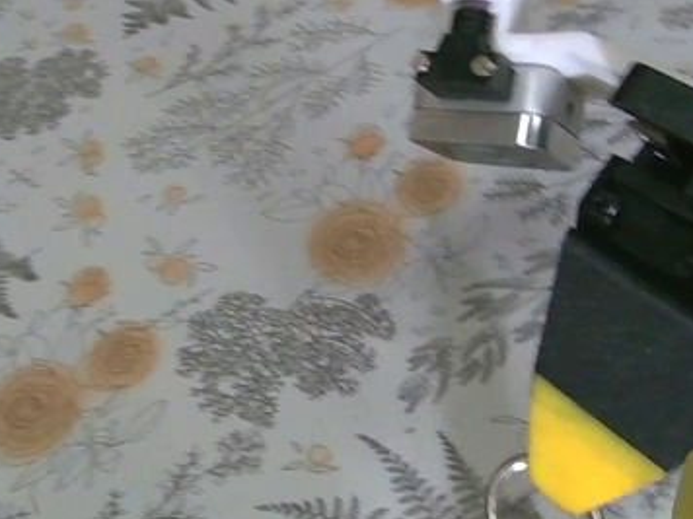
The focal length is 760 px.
In camera coordinates, the spot at [579, 418] has a depth of 18.4 cm.
Going straight from the spot at [579, 418] to the spot at [26, 451] covers 20.6 cm.
The spot at [135, 387] lies at roughly 29.4 cm from the camera.
The camera sees the spot at [596, 203] at a depth of 18.5 cm.
Looking through the camera, the spot at [24, 516] is about 27.1 cm away.
From where the picture was taken, the spot at [244, 267] is about 32.0 cm away.
Measured in 3D, the distance from the spot at [596, 203] to the spot at [244, 267] is 17.0 cm.
The range from the camera to the spot at [189, 280] is 31.8 cm.
